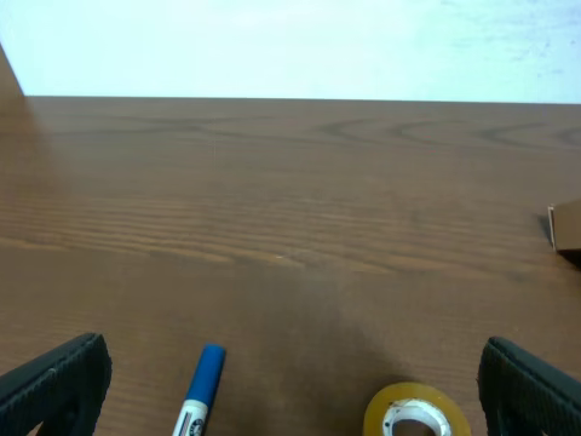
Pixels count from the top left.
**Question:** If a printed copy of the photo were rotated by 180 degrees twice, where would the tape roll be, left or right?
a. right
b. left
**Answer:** a

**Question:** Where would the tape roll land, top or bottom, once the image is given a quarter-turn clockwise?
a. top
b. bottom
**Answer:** b

